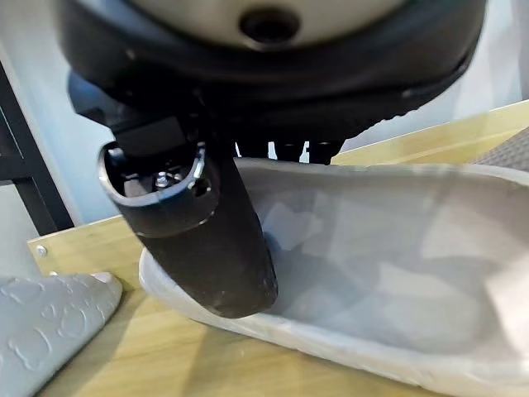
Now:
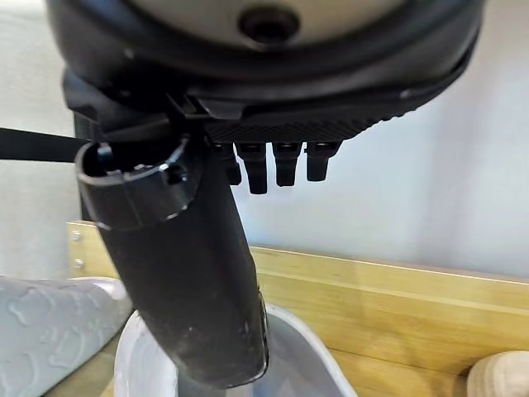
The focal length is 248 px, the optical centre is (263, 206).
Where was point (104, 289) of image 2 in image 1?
[88, 274]
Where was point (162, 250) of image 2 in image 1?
on the gripper
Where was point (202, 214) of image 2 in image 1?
on the gripper
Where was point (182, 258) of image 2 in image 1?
on the gripper
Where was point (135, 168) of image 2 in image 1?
on the gripper
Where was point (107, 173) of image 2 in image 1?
on the gripper
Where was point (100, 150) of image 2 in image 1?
on the gripper
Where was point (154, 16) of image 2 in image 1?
on the gripper
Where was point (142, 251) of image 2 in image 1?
on the gripper
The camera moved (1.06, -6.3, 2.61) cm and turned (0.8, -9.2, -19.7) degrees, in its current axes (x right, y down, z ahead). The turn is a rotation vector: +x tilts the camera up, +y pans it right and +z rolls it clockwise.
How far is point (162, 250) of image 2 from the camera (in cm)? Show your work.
Match in image 1: it moves with the camera, so can't triangulate
Estimated depth ≈ 6.2 cm
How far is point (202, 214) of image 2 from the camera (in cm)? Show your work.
Match in image 1: it moves with the camera, so can't triangulate
Estimated depth ≈ 6.3 cm
